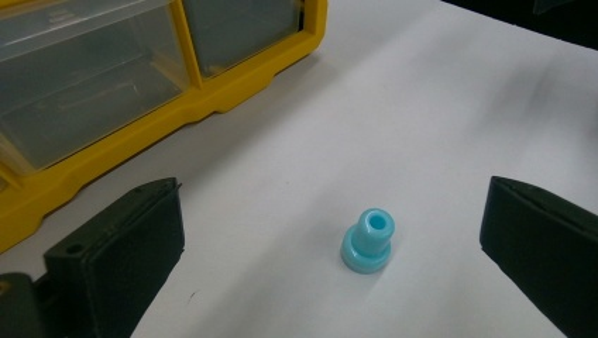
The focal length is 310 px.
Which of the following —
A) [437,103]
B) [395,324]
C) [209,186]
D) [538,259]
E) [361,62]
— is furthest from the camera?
[361,62]

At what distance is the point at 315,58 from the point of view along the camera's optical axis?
298 mm

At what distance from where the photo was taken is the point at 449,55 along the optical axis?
1.019 feet

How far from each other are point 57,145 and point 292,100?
6.41 inches

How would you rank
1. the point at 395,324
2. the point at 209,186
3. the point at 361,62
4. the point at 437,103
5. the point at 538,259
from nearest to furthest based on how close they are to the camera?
1. the point at 538,259
2. the point at 395,324
3. the point at 209,186
4. the point at 437,103
5. the point at 361,62

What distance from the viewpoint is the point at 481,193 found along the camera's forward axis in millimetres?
207

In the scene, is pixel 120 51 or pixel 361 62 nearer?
pixel 120 51

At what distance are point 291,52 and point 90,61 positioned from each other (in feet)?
0.501

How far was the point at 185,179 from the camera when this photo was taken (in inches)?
8.01

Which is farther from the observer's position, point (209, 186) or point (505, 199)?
point (209, 186)

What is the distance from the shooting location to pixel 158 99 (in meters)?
0.206

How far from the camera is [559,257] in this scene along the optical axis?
67 mm

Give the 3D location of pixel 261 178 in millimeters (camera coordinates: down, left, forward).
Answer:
(6, 25, 207)

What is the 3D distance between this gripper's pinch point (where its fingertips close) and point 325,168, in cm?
10.1

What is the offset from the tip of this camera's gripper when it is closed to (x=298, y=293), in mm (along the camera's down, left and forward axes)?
(58, 10, 48)

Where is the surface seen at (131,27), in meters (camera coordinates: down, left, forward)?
(-0.079, 0.093, 0.168)

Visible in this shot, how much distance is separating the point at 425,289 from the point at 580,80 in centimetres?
28.0

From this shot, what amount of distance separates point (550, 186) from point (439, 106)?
0.099 m

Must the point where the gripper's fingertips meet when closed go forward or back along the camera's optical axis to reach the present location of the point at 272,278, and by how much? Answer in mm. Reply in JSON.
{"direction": "forward", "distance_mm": 53}

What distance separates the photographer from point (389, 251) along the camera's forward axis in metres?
0.165

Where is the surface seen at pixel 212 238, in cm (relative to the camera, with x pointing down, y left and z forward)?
(4.1, 5.1, 17.9)

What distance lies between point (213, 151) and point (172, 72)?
59mm

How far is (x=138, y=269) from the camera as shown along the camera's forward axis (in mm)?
67

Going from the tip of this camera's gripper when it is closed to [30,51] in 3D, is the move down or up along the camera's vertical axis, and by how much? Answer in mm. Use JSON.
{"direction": "up", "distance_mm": 58}

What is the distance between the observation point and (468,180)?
8.38 inches

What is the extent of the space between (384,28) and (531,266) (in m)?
0.324
